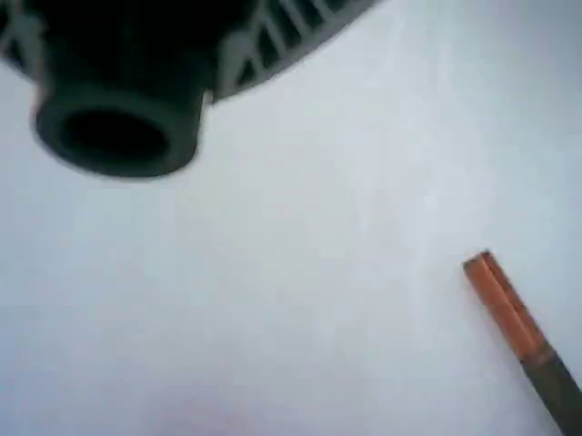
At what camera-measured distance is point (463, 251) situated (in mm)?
230

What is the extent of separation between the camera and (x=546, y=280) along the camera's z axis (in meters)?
0.225

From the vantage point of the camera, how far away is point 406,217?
0.232m

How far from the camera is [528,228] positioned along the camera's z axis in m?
0.221

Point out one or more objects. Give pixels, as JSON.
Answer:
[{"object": "sleeve", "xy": [119, 132]}]

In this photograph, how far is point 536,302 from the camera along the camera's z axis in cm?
22.9

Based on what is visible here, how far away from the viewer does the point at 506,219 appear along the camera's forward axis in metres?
0.222
